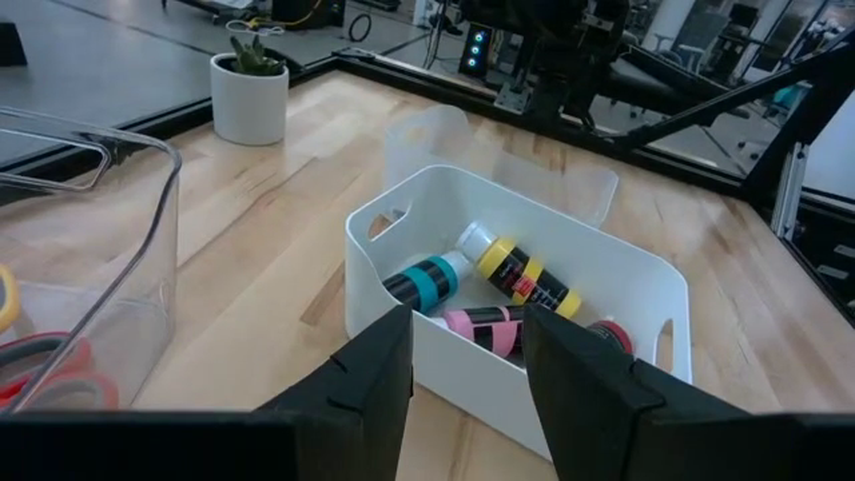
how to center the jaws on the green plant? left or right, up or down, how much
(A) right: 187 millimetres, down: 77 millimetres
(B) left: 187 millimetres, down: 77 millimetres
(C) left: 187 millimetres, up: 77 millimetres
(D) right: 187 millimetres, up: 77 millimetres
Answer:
C
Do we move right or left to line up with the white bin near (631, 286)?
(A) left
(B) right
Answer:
B
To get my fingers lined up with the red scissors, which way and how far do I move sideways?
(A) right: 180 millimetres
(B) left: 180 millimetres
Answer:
B
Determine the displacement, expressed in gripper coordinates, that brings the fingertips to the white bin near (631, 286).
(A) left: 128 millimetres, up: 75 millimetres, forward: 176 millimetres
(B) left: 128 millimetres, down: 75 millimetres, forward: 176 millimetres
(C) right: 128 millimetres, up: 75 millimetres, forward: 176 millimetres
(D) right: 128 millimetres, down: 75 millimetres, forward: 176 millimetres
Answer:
D
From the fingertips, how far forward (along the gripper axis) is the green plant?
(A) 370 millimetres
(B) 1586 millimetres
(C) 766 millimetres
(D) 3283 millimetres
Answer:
A
